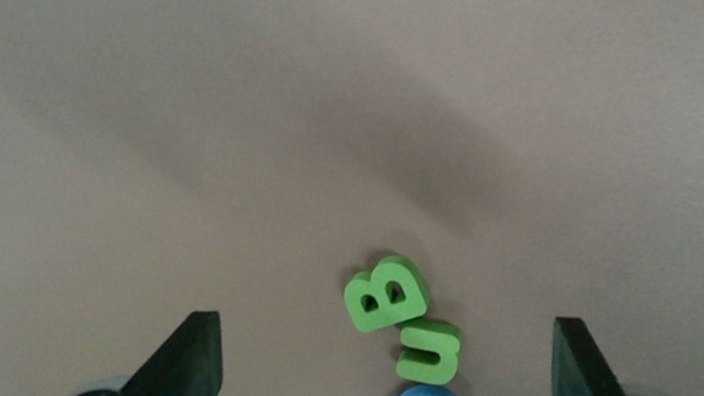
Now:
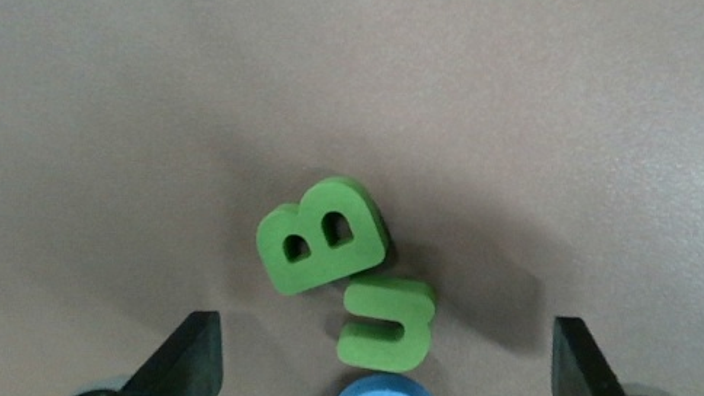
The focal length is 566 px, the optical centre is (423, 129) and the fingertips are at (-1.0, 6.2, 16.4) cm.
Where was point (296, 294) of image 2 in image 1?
[370, 331]
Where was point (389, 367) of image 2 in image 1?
[430, 381]
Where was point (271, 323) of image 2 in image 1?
[354, 349]
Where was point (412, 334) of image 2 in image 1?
[445, 360]
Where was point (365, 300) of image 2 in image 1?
[413, 338]
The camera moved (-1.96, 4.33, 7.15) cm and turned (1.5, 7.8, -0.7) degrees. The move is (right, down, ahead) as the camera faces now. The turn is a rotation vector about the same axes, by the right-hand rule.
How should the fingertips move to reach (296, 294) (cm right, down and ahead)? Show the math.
In image 1: (370, 331)
Lens distortion: small
Without the rotation = (370, 331) rotated by (-1.5, -7.8, 0.7) degrees = (287, 352)
Parallax in y = 352 - 294 = 58 px
Pixels from centre = 352 - 129 = 223 px
Depth = (focal length * move down - pixels from centre * move ahead) / parallax = (566 * 4.33 - 223 * 7.15) / 58 = (2450.78 - 1594.45) / 58 = 856.33 / 58 = 14.8 cm
Right of the camera = (x - centre x) * depth / focal length = (296 - 423) * 14.8 / 566 = -3.3 cm
Down from the camera = (y - centre y) * depth / focal length = (294 - 129) * 14.8 / 566 = 4.3 cm
From the fingertips = (right, down, depth) - fingertips = (-3.3, 4.3, 14.8) - (-1.0, 6.2, 16.4) = (-2.3, -1.9, -1.6) cm
Would the fingertips close on that exact spot? no
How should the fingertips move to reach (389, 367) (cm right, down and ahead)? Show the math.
In image 1: (430, 381)
Lens distortion: small
Without the rotation = (430, 381) rotated by (-1.5, -7.8, 0.7) degrees = (349, 401)
Parallax in x = 349 - 389 = -40 px
Pixels from centre = 349 - 423 = -74 px
Depth = (focal length * move right - pixels from centre * move ahead) / parallax = (566 * (-1.96) - (-74) * 7.15) / (-40) = (-1109.36 - (-529.1)) / (-40) = -580.26 / (-40) = 14.5 cm
Right of the camera = (x - centre x) * depth / focal length = (389 - 423) * 14.5 / 566 = -0.9 cm
Down from the camera = (y - centre y) * depth / focal length = (367 - 129) * 14.5 / 566 = 6.1 cm
From the fingertips = (right, down, depth) - fingertips = (-0.9, 6.1, 14.5) - (-1.0, 6.2, 16.4) = (0.1, -0.1, -1.9) cm
Would the fingertips close on that exact spot? yes
